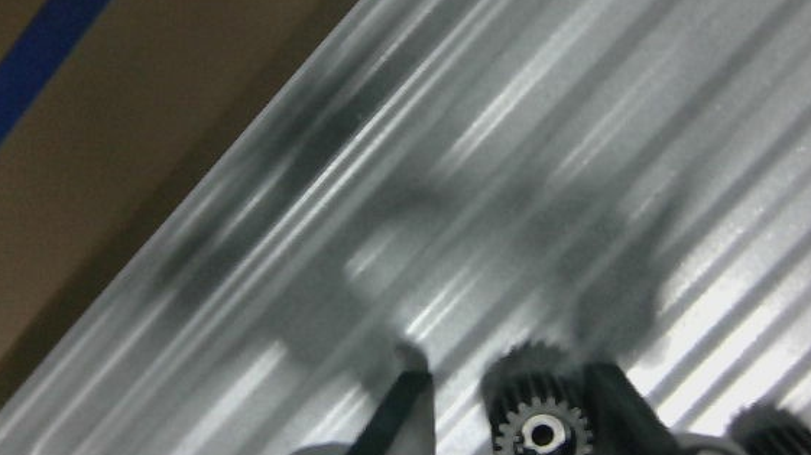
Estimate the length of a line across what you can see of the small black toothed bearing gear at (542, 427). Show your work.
True span ~ 2.0 cm
Opposite edges: (494, 440), (585, 417)
Apparent span = sqrt((585 - 494)**2 + (440 - 417)**2) = 94 px
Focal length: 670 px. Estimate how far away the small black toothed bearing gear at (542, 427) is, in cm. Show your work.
Depth = focal length * true span / apparent span = 670 * 2.0 / 94 = 14.3 cm
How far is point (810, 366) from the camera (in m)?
0.15
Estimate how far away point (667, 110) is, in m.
0.14
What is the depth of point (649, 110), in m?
0.14
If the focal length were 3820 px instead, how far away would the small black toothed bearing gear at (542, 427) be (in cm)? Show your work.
Depth = focal length * true span / apparent span = 3820 * 2.0 / 94 = 81.3 cm
